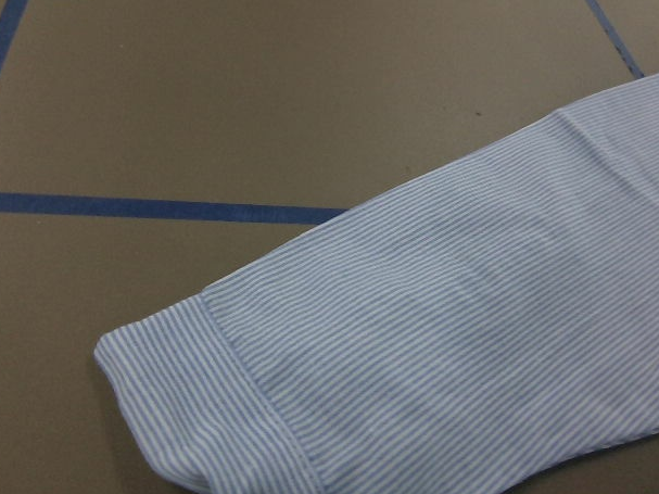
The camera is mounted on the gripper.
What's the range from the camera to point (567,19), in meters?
About 0.381 m from the camera.

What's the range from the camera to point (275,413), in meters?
About 0.177 m from the camera.

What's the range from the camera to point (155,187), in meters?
About 0.224 m from the camera.

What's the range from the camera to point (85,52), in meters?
About 0.260 m from the camera.

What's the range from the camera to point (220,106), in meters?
About 0.258 m from the camera.

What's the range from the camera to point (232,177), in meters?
About 0.235 m from the camera.

